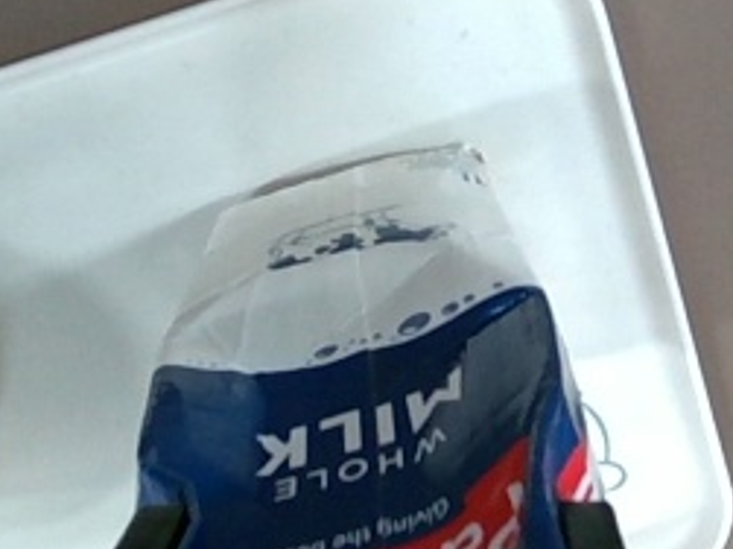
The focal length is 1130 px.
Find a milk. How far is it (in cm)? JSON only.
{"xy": [369, 532], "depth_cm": 13.4}
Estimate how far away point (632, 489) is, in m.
0.344
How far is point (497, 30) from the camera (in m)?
0.294
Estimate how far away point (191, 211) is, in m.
0.310
